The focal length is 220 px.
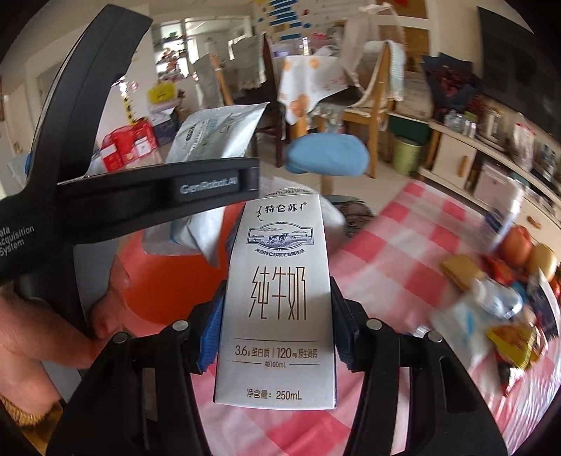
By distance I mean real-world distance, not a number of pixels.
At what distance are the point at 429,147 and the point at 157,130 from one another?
2976mm

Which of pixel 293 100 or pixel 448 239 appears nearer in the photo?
pixel 448 239

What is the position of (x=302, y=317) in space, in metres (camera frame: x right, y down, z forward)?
(0.012, 0.041, 0.093)

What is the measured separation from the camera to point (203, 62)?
3.842ft

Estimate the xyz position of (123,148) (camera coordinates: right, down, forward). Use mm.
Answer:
(-1911, -999, 2031)

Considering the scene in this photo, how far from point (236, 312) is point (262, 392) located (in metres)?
0.040

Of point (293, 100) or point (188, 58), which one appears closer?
point (293, 100)

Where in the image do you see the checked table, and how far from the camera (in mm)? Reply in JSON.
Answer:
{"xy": [403, 253], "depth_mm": 269}

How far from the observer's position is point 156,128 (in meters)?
2.304

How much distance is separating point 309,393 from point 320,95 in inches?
53.55

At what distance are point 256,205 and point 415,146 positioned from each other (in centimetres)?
147.5

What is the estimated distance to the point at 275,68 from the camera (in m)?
0.981

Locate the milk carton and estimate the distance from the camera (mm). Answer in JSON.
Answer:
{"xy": [277, 298], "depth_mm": 99}

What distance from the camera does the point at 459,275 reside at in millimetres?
212

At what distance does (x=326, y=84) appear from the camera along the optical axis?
104.2 centimetres

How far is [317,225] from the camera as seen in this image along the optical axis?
12.7 cm

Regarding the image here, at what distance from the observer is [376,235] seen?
0.989ft

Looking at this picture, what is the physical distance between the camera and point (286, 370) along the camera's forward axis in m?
0.077

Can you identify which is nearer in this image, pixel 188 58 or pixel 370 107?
pixel 370 107
